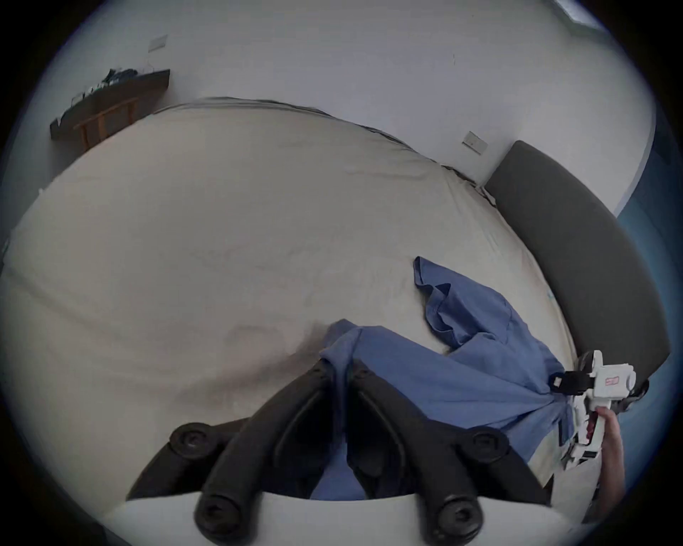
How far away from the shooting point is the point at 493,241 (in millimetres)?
547

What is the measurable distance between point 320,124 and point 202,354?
0.89m

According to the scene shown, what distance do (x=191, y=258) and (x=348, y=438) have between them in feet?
0.72

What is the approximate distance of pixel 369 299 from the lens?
0.761ft

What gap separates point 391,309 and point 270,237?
0.561ft

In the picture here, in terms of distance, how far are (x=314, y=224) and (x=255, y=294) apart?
13.7cm

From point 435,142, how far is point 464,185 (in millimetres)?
338

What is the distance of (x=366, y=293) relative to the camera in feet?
0.77

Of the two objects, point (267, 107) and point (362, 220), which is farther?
point (267, 107)

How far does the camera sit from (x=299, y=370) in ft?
0.52

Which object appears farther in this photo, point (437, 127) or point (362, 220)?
point (437, 127)

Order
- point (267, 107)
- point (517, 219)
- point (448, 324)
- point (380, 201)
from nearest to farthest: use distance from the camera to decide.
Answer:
point (448, 324) → point (380, 201) → point (267, 107) → point (517, 219)

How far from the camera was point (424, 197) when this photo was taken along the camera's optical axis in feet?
1.67

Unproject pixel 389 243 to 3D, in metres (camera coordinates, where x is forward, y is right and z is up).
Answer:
(0.314, 0.076, 0.049)

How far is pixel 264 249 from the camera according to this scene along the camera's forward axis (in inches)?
8.83

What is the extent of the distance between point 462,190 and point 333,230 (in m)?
0.86

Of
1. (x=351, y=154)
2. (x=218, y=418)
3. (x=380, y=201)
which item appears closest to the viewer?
(x=218, y=418)

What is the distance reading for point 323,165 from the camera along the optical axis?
1.380 feet

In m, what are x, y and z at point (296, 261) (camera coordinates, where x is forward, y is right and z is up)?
(0.229, -0.052, 0.014)

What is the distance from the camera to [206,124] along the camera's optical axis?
0.43 metres

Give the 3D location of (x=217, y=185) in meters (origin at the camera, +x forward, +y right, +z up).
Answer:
(0.266, -0.200, 0.142)

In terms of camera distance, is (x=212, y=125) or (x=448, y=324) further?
(x=212, y=125)

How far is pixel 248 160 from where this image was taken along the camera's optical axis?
34.0 cm
